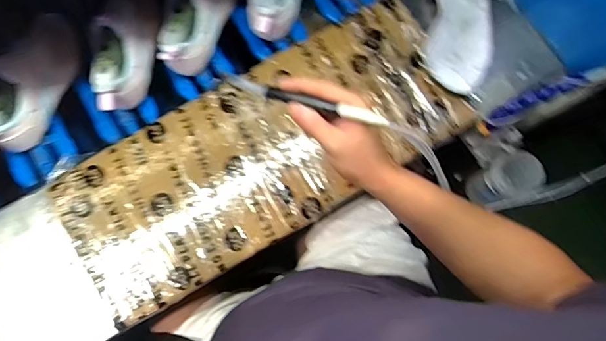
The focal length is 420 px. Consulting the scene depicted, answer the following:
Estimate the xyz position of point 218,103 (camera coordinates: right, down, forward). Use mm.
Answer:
(-127, -98, 618)

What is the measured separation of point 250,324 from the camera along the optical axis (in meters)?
0.399

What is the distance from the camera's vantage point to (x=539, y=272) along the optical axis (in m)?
0.418

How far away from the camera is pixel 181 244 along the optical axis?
0.563 m

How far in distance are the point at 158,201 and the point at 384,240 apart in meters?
0.337

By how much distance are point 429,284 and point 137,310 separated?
42.7cm

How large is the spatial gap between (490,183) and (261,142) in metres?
0.401

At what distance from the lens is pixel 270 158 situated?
611 mm

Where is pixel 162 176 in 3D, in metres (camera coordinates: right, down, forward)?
(-0.200, 0.008, 0.579)

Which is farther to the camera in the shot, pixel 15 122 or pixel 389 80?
pixel 389 80

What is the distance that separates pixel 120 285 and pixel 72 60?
1.159 feet

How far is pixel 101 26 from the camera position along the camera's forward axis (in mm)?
569

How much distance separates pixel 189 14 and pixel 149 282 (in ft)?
1.277

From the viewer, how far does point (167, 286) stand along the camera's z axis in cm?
54.8

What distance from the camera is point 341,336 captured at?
0.938 feet

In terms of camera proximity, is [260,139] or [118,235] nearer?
[118,235]

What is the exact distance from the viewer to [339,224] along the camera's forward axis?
2.201 ft

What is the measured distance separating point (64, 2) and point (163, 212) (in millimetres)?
444

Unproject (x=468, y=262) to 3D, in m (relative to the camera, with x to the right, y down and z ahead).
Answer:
(0.170, 0.097, 0.446)

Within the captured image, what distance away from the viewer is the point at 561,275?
41.6 cm

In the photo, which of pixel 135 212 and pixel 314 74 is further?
pixel 314 74
